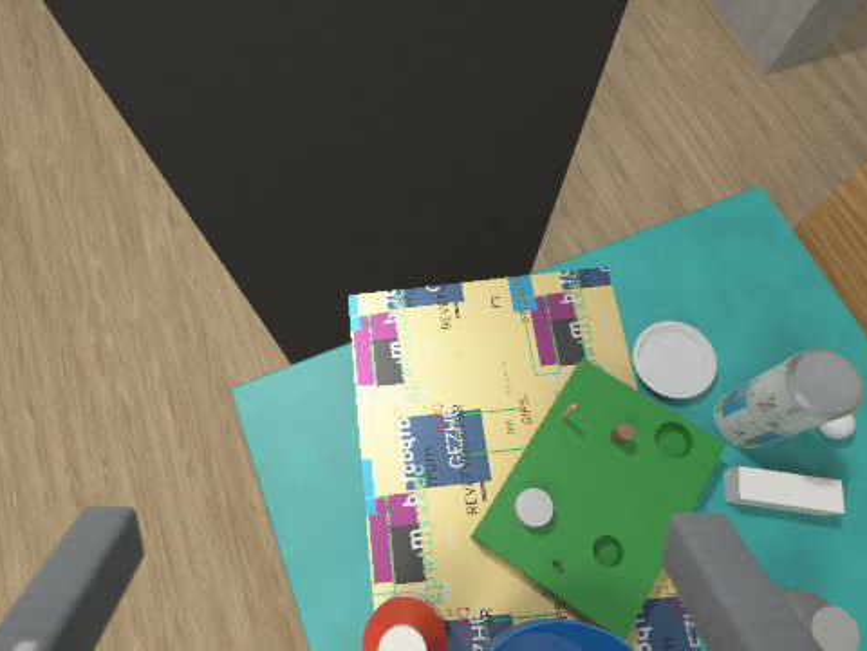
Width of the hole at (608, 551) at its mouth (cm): 2.5
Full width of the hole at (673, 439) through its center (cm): 3.2
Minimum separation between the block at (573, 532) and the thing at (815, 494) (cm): 1.8
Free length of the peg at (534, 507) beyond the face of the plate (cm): 1.8
